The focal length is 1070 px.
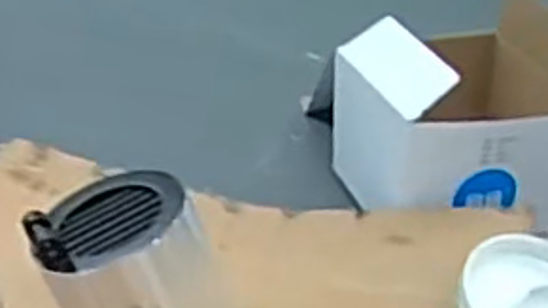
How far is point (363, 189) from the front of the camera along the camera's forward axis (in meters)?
0.766

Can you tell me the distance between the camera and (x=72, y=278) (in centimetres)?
57.2

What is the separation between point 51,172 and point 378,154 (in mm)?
244

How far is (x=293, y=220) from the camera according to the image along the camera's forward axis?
2.413ft

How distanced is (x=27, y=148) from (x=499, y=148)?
0.349 m

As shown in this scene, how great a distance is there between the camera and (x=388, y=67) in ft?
2.421

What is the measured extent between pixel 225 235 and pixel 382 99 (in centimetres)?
14.3

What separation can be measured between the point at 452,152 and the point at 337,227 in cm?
9.2

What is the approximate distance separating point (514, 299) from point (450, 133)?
16.4 cm

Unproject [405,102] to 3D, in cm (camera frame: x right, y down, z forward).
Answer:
(8.6, -3.3, 69.7)

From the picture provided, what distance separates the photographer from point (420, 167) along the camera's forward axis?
27.55 inches

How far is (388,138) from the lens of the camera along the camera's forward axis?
71.4cm

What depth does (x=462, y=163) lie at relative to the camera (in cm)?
69.9

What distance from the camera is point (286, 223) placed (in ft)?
2.416

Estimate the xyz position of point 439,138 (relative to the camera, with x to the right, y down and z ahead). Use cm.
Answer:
(10.7, -1.0, 68.8)

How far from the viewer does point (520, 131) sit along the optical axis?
70.0 centimetres

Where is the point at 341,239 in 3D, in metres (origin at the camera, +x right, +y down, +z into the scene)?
(0.044, 0.056, 0.702)
